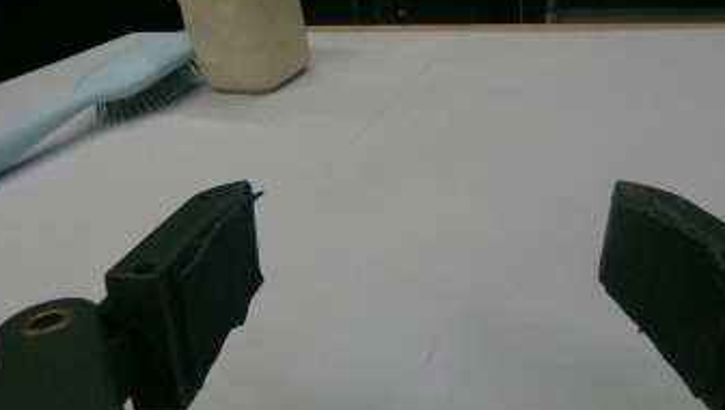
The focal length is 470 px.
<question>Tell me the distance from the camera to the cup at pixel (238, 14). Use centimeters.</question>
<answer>Approx. 36.9 cm</answer>
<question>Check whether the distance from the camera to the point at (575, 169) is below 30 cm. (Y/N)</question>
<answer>Y</answer>
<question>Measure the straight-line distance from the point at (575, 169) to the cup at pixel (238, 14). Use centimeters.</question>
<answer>Approx. 27.7 cm</answer>
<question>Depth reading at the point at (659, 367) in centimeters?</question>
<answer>Approx. 14.7 cm</answer>
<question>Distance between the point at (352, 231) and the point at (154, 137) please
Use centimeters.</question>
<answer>Approx. 22.1 cm</answer>
